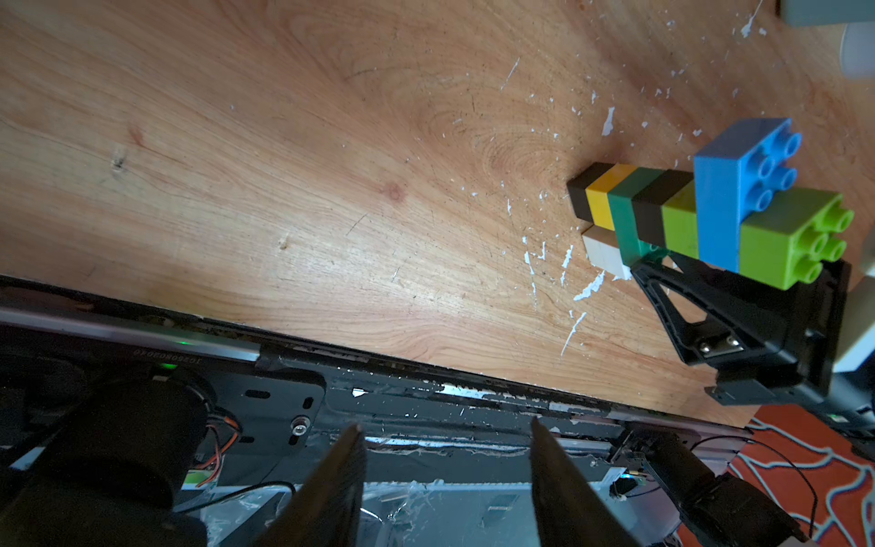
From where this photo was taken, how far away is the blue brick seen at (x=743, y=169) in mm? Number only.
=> 135
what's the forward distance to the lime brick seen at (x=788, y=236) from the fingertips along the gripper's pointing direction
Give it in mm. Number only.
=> 60
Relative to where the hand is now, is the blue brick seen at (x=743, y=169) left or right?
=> right
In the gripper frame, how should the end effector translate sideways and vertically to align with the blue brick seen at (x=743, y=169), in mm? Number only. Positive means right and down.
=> (+133, -62)
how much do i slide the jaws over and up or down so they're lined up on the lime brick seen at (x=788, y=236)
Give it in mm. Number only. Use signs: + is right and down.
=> (+148, -39)
